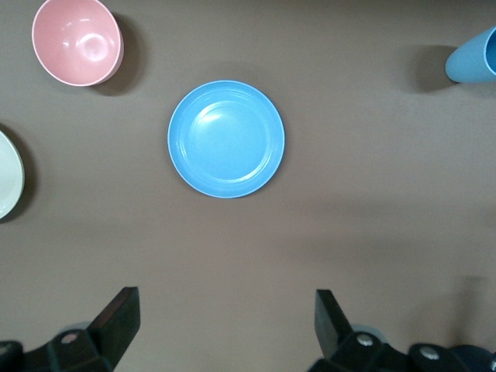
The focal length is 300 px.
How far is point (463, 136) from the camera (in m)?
0.529
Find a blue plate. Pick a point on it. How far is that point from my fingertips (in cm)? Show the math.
Where the fingertips would meet: pixel (230, 296), depth ≈ 16.4 cm
Blue plate: pixel (226, 139), depth ≈ 52.9 cm
Ahead = object depth − fingertip depth = 52.9 − 16.4 = 36.5 cm
Right of the fingertips ≈ -3.0 cm
Down from the fingertips ≈ -14.3 cm
Straight-line distance = √(ahead² + right² + down²) = √(36.5² + (-3.0)² + (-14.3)²) = 39.3 cm
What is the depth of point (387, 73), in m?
0.512
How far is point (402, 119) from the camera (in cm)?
52.5
